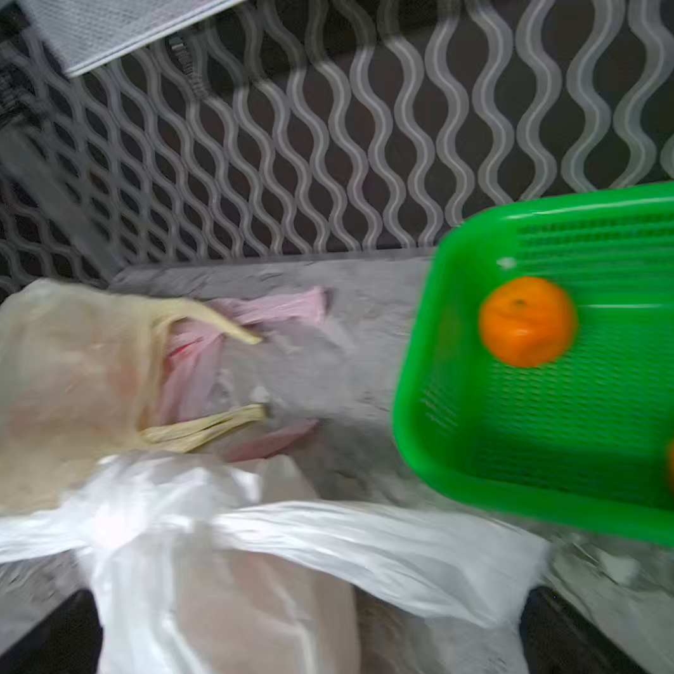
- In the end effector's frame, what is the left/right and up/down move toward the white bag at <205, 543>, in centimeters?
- 6.1 cm to the left, then 9.0 cm down
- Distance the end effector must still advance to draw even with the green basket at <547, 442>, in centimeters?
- around 22.6 cm
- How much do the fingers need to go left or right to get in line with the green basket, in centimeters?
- 18.7 cm to the right
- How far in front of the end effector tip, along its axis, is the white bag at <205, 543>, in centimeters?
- around 10.3 cm
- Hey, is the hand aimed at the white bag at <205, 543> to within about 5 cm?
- no
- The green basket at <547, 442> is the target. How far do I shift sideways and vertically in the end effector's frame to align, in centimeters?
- 18.7 cm to the right, then 11.5 cm down
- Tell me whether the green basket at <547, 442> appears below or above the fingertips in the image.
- above
